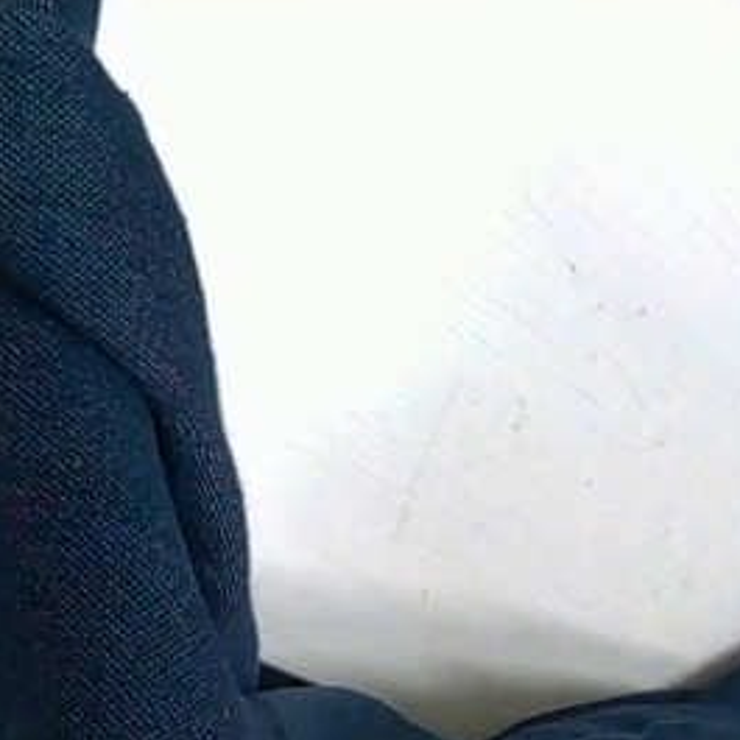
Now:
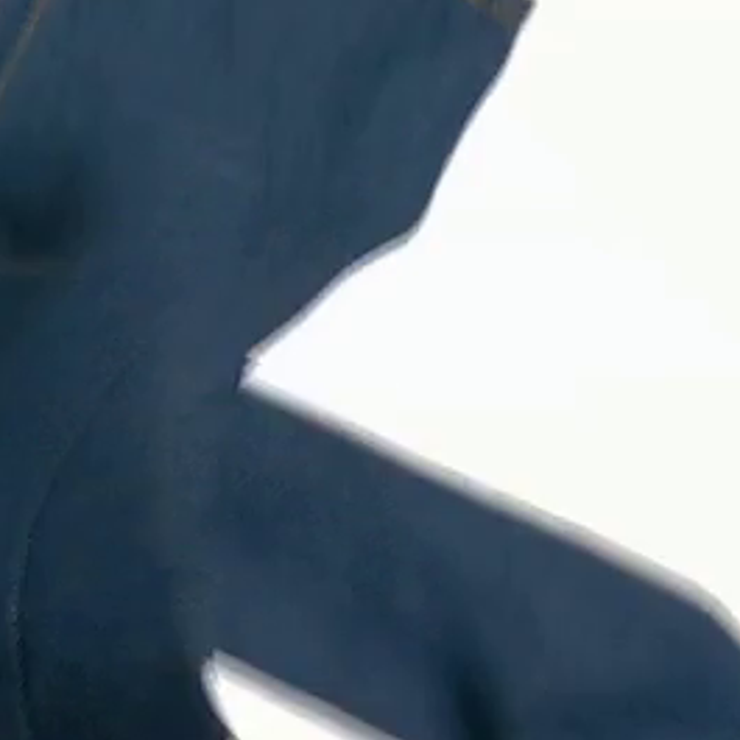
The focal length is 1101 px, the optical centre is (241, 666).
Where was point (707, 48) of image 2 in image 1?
out of view
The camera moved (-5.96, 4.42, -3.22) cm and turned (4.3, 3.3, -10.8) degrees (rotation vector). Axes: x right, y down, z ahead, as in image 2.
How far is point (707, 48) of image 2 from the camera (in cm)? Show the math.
Match in image 1: out of view, so can't triangulate
Depth by eye ~ 42.0 cm
